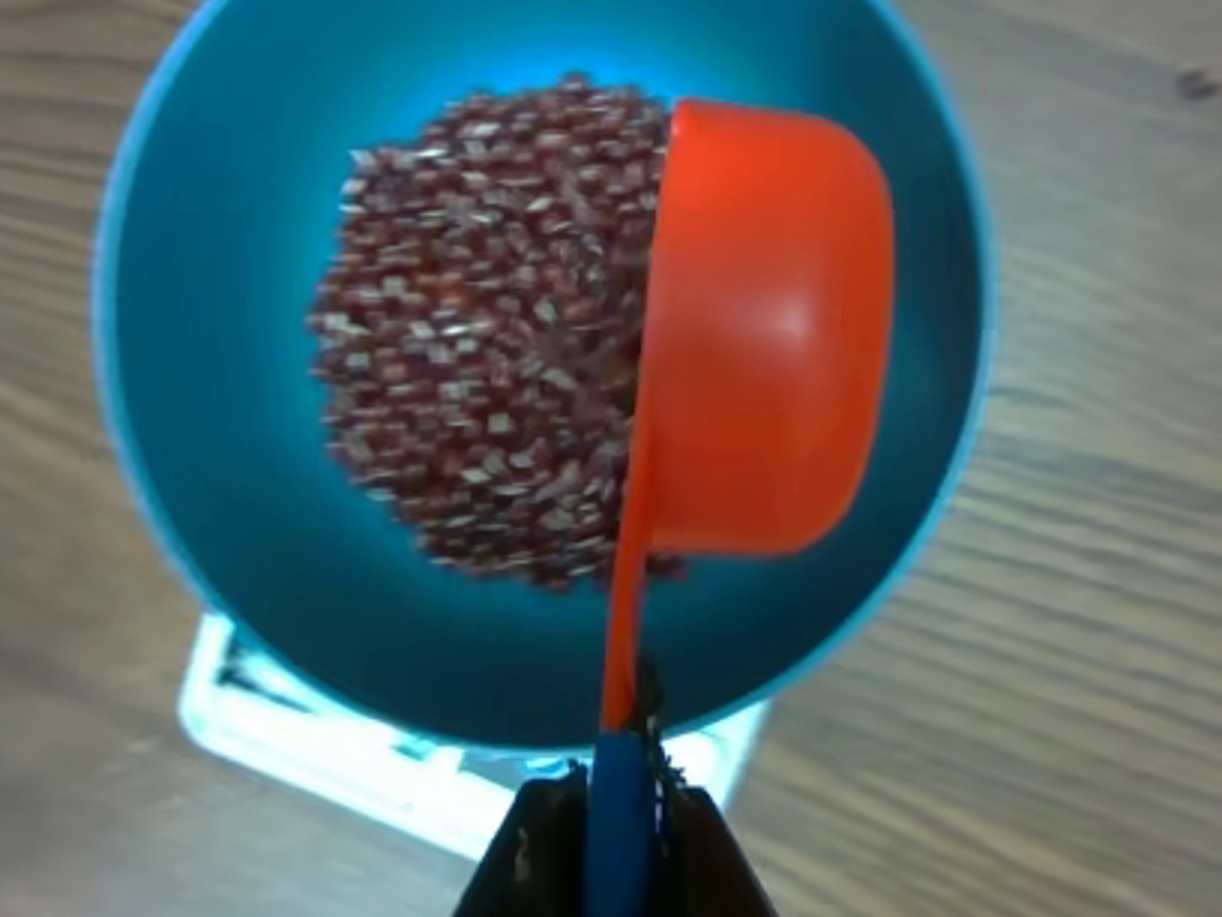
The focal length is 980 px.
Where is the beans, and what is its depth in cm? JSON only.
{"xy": [489, 322], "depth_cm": 22.6}
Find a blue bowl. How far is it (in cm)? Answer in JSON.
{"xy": [175, 397], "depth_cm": 19.8}
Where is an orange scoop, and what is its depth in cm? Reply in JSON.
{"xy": [759, 322], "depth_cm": 11.8}
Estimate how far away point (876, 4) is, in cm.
16.8
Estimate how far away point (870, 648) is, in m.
0.278
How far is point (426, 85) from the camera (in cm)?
22.6
